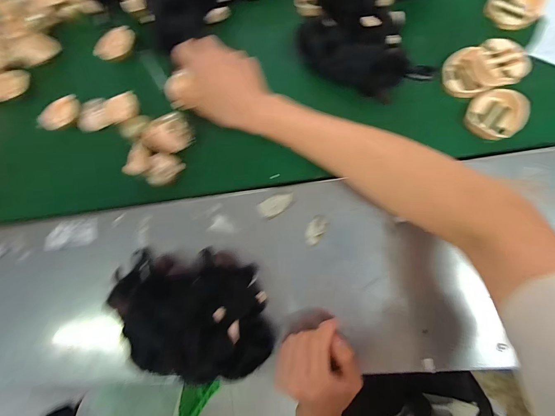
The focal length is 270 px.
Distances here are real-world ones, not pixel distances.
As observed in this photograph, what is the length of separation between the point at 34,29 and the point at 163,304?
47.0 centimetres

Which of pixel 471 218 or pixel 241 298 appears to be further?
pixel 241 298

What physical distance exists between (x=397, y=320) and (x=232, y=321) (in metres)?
0.226

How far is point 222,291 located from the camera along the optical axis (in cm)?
32.9

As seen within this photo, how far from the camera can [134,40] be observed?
0.423 m

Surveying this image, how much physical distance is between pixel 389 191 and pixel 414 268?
6.53 inches

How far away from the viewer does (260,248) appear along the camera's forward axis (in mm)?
390

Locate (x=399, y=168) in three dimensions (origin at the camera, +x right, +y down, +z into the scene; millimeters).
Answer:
(114, -37, 255)

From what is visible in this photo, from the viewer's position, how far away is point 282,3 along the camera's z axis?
411mm

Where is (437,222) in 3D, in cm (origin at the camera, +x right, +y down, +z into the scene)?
(13.9, 1.2, 23.7)

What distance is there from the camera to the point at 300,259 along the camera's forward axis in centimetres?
40.7

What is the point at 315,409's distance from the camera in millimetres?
336

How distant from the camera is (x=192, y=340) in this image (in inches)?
11.91

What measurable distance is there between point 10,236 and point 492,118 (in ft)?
2.338

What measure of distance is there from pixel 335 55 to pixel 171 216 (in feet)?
1.004

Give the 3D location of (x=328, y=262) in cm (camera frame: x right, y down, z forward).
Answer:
(7.7, 8.2, 41.1)

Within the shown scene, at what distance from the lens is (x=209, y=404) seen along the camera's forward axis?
102.2 cm

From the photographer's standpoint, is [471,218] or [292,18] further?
[292,18]

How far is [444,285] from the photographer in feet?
1.146

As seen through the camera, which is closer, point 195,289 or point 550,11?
point 195,289

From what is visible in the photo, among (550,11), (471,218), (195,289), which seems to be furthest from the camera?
(550,11)

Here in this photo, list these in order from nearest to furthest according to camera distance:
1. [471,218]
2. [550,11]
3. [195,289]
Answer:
[471,218] → [195,289] → [550,11]

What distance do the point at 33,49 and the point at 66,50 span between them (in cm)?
4.6
